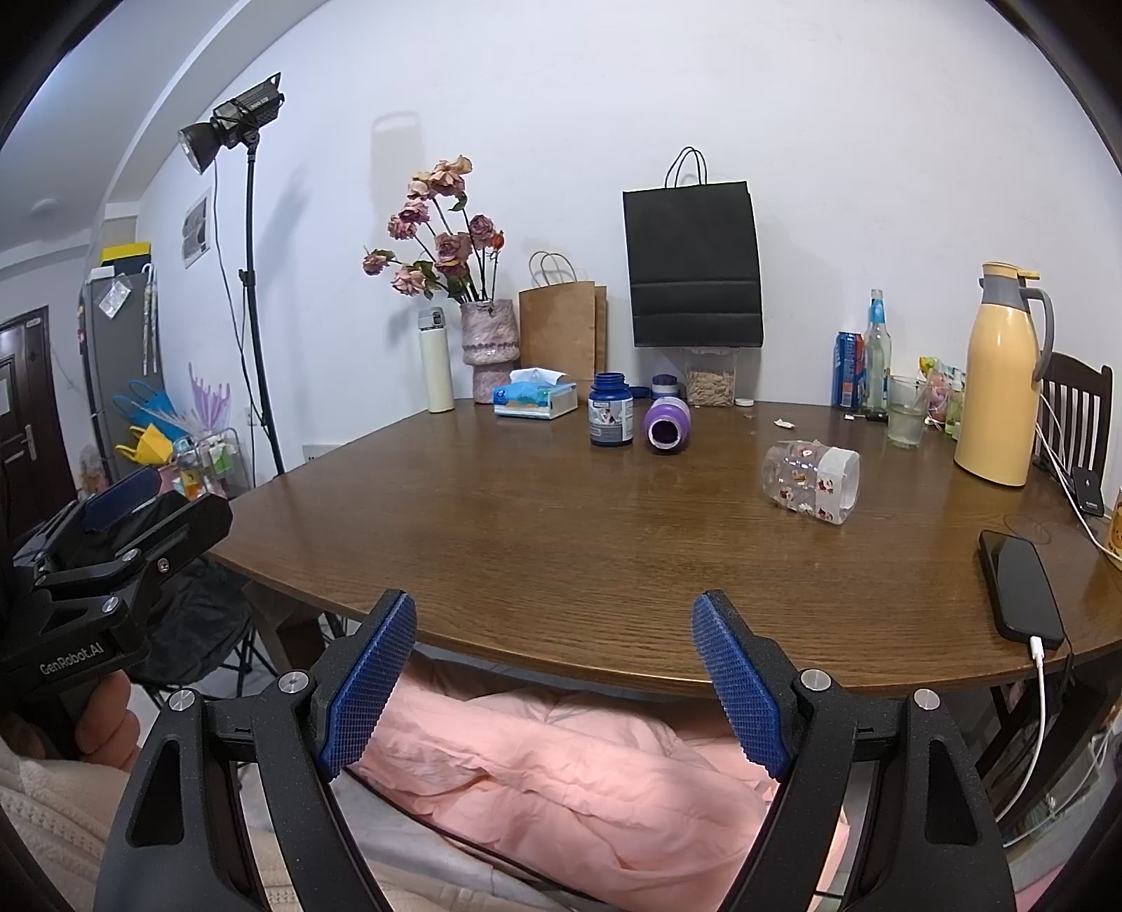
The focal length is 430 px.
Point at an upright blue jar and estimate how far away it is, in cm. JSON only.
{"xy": [610, 409], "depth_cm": 57.2}
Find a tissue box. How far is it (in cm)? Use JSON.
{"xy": [536, 401], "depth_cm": 76.6}
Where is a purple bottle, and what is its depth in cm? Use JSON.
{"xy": [667, 424], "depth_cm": 53.8}
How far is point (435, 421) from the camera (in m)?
0.847
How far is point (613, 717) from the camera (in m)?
0.256
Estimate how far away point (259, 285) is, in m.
1.245
